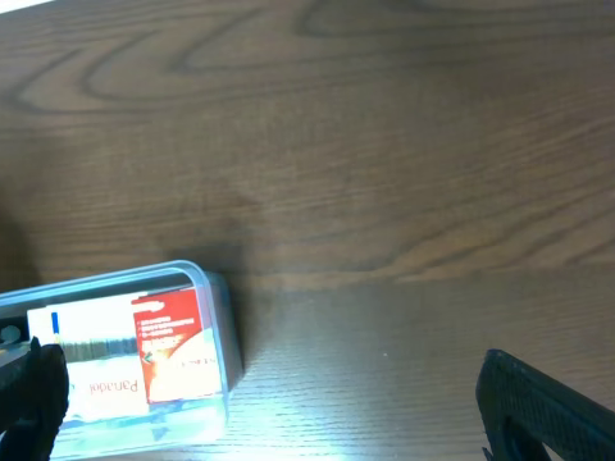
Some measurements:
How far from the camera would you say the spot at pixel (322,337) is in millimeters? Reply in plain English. Estimated at 383 millimetres.
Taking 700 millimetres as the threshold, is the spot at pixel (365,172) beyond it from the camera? Nope.
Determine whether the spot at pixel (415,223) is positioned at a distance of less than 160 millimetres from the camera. Nope.
